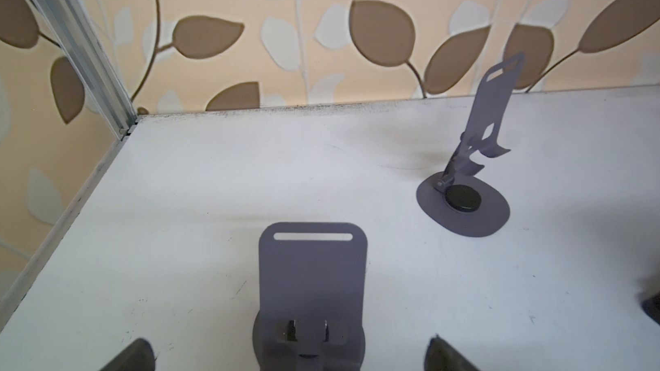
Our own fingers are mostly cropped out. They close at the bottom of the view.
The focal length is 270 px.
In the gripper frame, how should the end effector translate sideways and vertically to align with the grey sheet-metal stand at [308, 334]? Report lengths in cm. 1.1 cm to the right, 4.3 cm down
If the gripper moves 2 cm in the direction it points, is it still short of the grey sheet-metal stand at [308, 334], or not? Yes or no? yes
